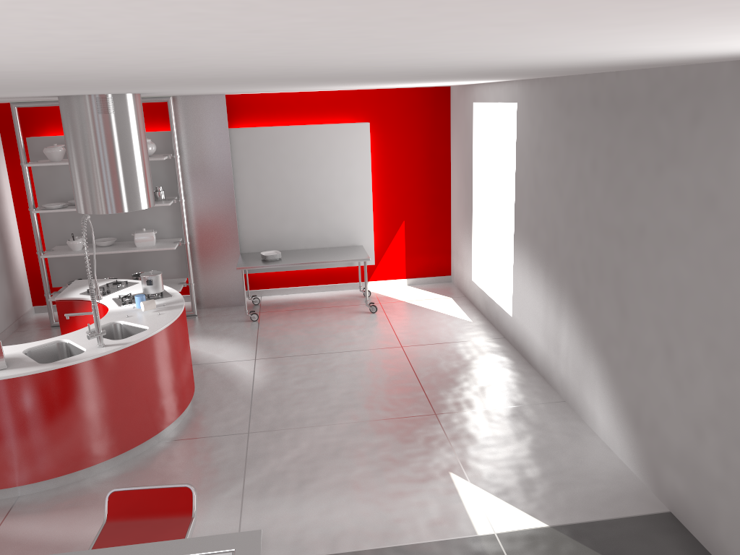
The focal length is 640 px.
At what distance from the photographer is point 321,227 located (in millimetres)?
8133

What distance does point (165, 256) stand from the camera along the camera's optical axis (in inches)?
313

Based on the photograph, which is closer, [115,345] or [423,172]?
[115,345]

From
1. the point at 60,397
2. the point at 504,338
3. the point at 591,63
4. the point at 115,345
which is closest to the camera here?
the point at 591,63

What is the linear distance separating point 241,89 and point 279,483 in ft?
10.7

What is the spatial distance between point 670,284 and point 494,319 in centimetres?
339

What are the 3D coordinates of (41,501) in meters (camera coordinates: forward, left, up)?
(4.25, 2.18, -1.48)

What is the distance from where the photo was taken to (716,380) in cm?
338

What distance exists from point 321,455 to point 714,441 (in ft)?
8.37

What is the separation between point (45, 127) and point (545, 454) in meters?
6.72

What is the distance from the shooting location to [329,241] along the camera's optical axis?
819 centimetres

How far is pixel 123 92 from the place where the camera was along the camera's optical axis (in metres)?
4.63

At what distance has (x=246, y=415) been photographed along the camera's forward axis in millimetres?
5303

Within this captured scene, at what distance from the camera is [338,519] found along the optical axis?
395 cm

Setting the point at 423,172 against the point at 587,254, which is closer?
the point at 587,254

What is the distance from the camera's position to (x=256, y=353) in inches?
260

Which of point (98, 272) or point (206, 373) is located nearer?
point (206, 373)

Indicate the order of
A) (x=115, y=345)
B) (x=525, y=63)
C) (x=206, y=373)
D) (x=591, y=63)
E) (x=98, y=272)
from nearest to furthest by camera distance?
1. (x=525, y=63)
2. (x=591, y=63)
3. (x=115, y=345)
4. (x=206, y=373)
5. (x=98, y=272)

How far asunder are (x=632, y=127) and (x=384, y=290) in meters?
4.95

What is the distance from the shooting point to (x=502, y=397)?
5.44 m

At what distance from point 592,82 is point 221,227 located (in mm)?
4852

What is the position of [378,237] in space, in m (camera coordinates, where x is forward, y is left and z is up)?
(8.57, -0.11, 0.54)

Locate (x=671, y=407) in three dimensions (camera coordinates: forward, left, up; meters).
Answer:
(3.81, -1.79, -0.77)
